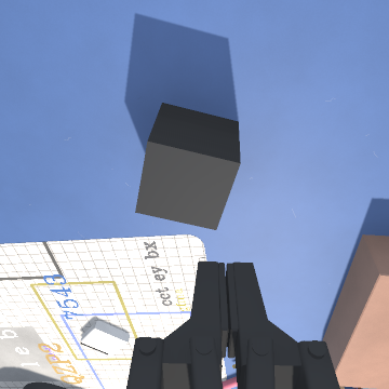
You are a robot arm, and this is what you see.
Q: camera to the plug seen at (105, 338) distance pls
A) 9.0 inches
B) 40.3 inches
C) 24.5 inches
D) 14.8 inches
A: D
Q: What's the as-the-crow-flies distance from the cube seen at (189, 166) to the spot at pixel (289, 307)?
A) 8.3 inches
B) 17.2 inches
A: A
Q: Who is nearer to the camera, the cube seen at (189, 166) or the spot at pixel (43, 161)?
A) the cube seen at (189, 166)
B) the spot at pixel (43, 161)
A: A
